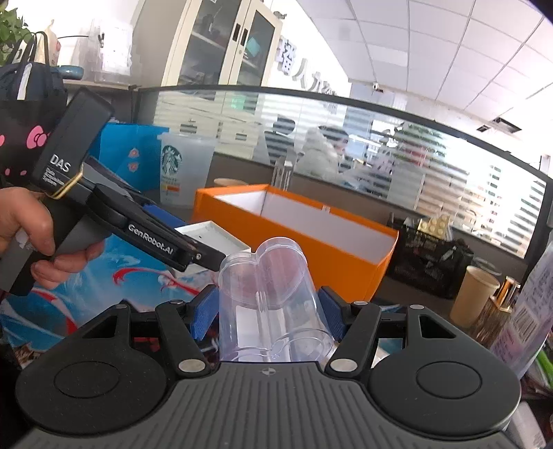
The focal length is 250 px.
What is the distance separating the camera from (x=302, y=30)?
229.6 cm

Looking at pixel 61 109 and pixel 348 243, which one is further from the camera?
pixel 61 109

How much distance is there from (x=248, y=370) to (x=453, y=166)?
61.7cm

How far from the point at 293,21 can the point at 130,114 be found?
2.259 m

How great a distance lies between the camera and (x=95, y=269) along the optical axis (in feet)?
0.971

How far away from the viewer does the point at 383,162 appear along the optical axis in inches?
21.49

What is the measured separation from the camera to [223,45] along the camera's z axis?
42.64 inches

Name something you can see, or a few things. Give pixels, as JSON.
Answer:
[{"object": "clear heart-shaped tub", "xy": [273, 297]}]

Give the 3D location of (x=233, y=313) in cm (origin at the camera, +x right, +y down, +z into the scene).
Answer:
(-1.5, 3.8, 11.3)

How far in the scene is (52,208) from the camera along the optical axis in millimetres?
135

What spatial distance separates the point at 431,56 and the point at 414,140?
314.8cm

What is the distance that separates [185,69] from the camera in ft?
3.207

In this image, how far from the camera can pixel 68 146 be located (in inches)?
4.57

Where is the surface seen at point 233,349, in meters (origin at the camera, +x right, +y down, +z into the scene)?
(-0.014, 0.051, 0.100)

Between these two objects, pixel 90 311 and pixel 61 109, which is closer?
pixel 90 311

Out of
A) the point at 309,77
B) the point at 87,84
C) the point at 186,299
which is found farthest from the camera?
the point at 309,77

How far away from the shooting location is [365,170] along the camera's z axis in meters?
0.571

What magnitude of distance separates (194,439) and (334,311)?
0.266 feet
